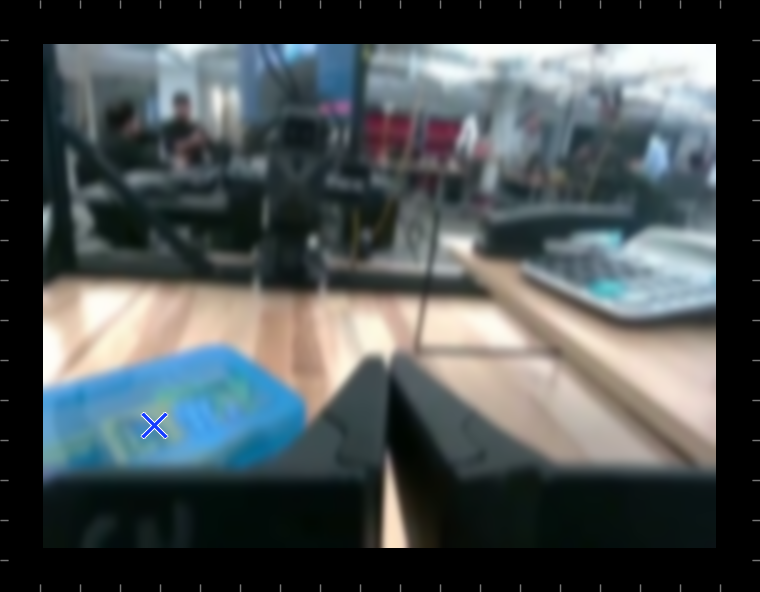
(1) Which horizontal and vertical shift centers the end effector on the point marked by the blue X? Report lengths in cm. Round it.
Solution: Left 14 cm; down 13 cm
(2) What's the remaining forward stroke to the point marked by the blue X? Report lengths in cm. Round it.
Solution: Approx. 16 cm
